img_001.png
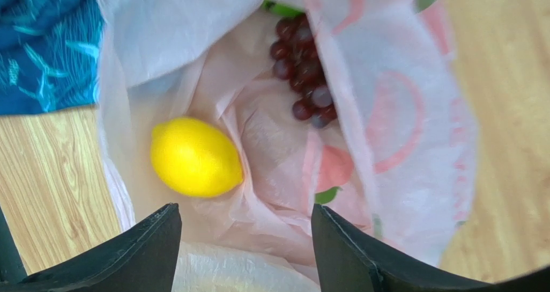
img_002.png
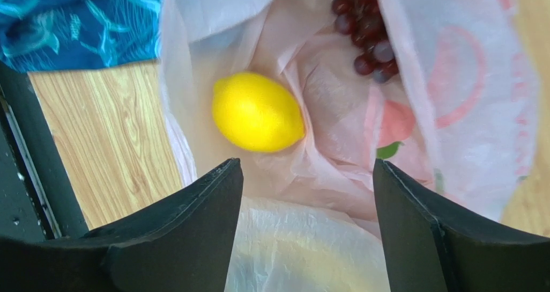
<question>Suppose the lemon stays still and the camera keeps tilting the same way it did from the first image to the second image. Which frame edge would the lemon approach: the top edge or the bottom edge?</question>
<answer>the top edge</answer>
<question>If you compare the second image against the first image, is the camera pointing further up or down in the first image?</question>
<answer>up</answer>
